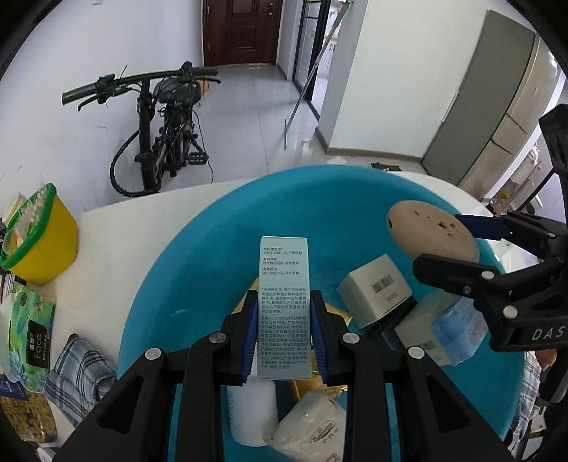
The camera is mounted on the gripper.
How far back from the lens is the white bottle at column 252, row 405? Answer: 124 mm
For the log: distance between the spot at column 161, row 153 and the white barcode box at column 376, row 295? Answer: 872 mm
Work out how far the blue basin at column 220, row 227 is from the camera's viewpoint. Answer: 145 mm
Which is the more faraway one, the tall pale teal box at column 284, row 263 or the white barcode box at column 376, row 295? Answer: the white barcode box
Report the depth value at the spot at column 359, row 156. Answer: 1567 mm
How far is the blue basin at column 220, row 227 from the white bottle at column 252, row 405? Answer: 132 mm
